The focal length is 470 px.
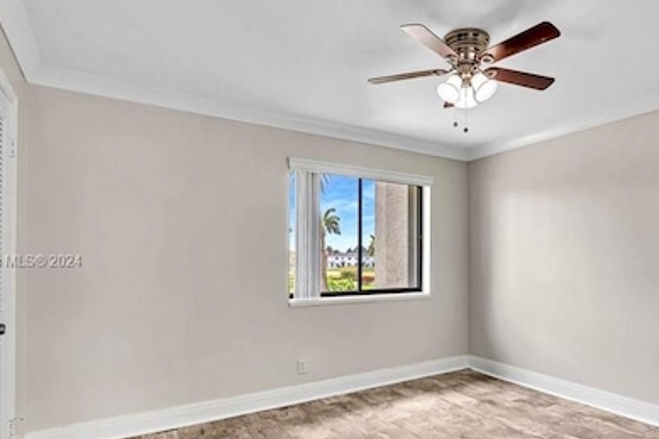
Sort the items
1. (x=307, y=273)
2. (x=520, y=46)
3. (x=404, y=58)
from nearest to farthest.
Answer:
(x=520, y=46), (x=404, y=58), (x=307, y=273)

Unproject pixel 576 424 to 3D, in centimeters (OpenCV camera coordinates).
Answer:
(186, 154, 313)

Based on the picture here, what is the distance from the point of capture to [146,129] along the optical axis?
3.73 m

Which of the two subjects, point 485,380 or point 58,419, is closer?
point 58,419

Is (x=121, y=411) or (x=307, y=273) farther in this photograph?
(x=307, y=273)

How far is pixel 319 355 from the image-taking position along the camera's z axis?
164 inches

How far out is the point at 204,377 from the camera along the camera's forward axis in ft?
12.2

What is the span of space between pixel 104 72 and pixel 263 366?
2.41m

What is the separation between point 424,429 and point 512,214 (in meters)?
2.36

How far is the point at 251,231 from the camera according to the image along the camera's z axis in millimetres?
4009

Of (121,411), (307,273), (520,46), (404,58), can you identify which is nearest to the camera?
(520,46)

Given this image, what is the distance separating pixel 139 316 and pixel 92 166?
107cm

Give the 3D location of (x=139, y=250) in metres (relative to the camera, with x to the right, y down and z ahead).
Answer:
(-1.32, 0.24, 3.63)

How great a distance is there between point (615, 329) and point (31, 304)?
13.8 ft

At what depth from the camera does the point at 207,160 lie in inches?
154

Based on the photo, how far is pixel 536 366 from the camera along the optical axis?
4.11m

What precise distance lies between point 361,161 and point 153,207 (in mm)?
1861

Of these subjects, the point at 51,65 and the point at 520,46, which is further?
the point at 51,65

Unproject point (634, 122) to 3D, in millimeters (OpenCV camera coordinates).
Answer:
(2401, -765, 3405)

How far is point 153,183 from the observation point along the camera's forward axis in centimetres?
371

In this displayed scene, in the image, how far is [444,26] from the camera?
8.15 ft

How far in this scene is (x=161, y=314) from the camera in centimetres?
365

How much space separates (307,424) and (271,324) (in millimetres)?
899
